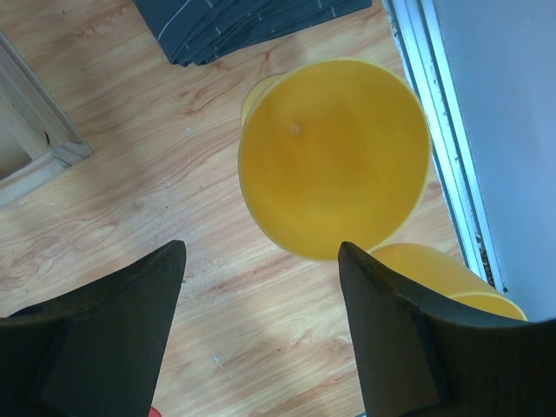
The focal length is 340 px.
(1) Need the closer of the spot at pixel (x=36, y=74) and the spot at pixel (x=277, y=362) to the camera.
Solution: the spot at pixel (x=36, y=74)
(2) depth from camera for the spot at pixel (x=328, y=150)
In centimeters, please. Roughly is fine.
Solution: approx. 21 cm
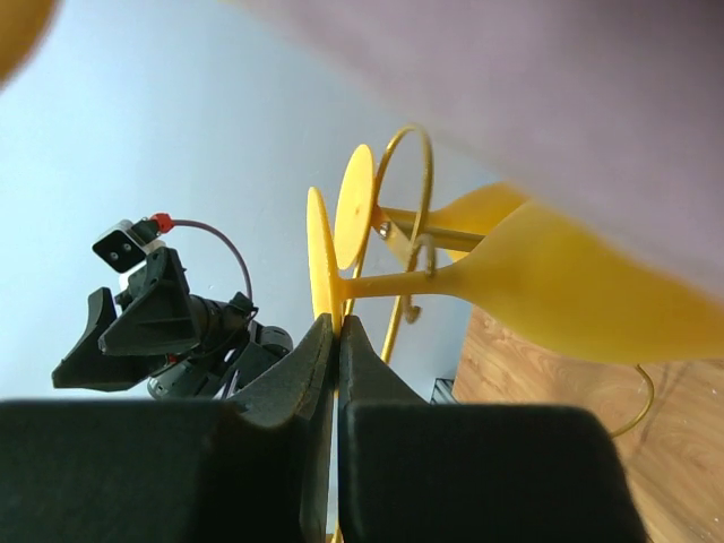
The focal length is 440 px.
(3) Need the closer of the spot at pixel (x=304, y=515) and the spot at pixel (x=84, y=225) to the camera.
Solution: the spot at pixel (x=304, y=515)
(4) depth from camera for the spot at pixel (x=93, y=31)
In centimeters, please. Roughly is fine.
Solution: approx. 67 cm
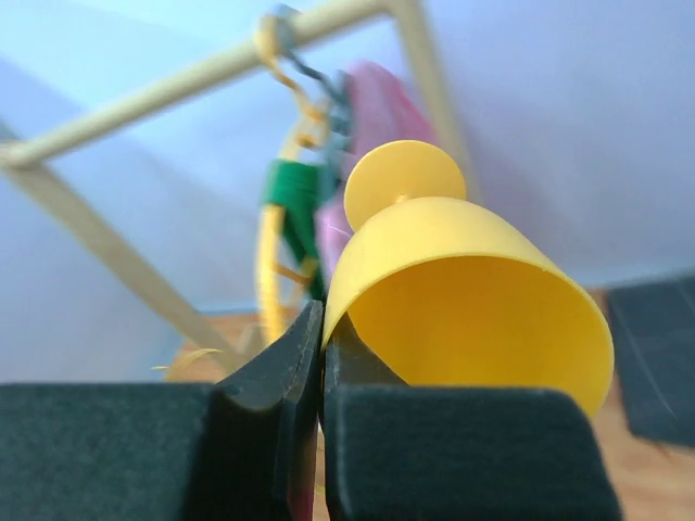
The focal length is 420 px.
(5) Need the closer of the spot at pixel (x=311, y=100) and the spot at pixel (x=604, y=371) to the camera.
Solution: the spot at pixel (x=604, y=371)
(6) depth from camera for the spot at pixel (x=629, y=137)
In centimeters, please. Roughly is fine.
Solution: approx. 53 cm
